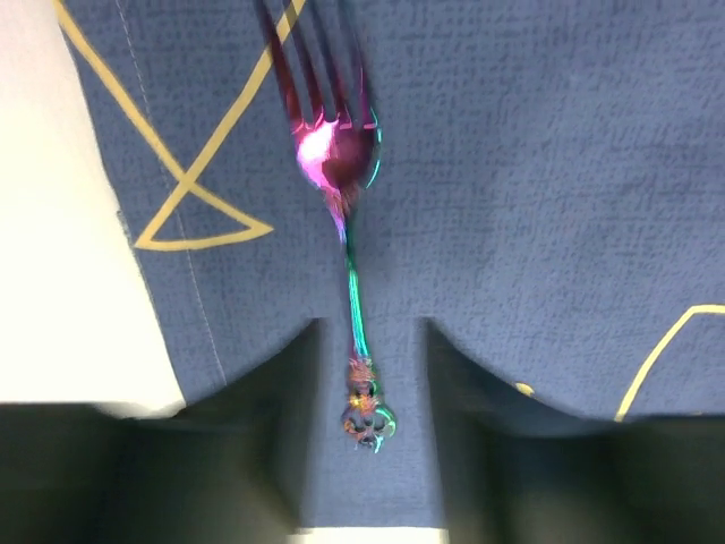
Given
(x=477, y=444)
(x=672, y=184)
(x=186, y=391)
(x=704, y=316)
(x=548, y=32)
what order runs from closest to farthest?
(x=477, y=444) < (x=548, y=32) < (x=672, y=184) < (x=704, y=316) < (x=186, y=391)

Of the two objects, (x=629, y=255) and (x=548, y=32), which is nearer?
(x=548, y=32)

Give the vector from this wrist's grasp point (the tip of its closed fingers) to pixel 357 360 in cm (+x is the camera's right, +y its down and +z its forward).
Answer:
(-0.6, 1.9, 4.3)

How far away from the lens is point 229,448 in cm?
5.1

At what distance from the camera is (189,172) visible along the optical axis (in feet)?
0.489

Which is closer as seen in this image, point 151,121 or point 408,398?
point 151,121

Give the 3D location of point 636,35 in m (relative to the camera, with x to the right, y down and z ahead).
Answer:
(0.078, -0.069, 0.127)

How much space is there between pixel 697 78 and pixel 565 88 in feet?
0.129

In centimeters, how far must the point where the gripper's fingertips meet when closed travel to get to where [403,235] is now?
3.7

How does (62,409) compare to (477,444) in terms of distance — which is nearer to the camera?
(62,409)

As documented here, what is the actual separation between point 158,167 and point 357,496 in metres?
0.197

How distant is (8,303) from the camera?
0.586 feet

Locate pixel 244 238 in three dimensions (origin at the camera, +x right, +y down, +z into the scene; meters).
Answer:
(-0.046, -0.013, 0.162)

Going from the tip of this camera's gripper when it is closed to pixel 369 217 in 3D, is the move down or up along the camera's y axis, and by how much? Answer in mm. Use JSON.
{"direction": "up", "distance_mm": 39}

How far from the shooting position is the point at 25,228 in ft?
0.529

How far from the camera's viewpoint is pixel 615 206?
0.155 metres

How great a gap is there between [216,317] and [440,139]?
11.2 centimetres

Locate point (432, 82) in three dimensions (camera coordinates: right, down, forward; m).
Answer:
(0.020, -0.058, 0.135)

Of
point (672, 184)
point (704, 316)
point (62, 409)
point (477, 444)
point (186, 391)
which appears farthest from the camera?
point (186, 391)

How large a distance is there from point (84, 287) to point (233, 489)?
0.504 feet

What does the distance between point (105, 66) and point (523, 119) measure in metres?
0.130

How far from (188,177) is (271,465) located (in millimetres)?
111

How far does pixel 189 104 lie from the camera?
0.138 m

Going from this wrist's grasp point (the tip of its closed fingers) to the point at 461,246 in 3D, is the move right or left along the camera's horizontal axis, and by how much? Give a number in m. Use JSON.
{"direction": "right", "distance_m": 0.033}

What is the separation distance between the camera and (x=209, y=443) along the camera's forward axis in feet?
0.148

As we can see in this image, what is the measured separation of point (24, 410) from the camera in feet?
0.112

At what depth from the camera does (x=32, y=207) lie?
0.515ft
